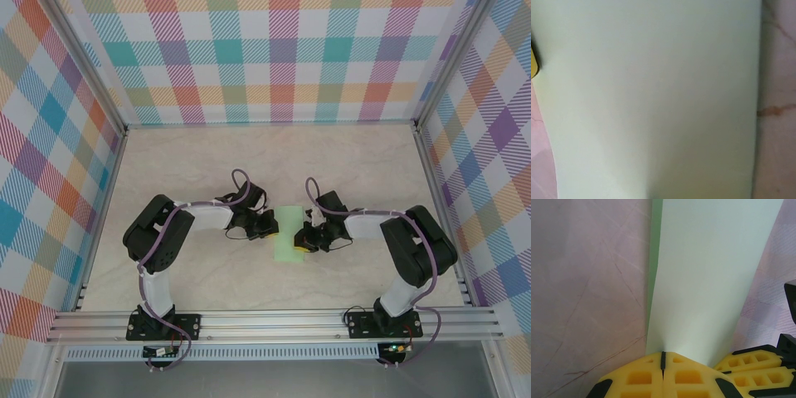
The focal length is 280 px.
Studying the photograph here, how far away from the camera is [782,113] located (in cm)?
5.1

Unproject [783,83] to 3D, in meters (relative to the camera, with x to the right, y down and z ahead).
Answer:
(0.020, -0.003, 0.049)

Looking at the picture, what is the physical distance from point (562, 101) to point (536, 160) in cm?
6.8

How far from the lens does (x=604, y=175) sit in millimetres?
103

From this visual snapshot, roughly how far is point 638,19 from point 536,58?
5.9cm

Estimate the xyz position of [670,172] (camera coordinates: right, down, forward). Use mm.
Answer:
(2, 20, 78)

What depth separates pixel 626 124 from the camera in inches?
3.23

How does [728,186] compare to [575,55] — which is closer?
[728,186]

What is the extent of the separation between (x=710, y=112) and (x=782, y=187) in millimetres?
21

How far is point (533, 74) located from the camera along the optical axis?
0.101 m

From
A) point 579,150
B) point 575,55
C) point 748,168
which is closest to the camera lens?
point 748,168

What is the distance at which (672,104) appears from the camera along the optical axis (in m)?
0.067

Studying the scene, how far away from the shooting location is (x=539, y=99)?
11.7 cm

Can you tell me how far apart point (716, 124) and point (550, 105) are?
76mm

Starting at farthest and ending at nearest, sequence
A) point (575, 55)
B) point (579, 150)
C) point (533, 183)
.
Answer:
point (533, 183), point (579, 150), point (575, 55)

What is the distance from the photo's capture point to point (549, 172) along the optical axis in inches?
5.69

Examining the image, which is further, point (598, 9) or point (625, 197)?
point (625, 197)

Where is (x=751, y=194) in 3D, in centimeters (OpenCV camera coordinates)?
(1.9, 2.1, 6.3)

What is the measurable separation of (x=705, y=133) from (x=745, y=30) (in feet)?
0.081

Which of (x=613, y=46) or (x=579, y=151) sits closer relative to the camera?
(x=613, y=46)

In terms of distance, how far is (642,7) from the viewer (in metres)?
0.063

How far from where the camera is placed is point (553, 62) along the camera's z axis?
0.321 ft
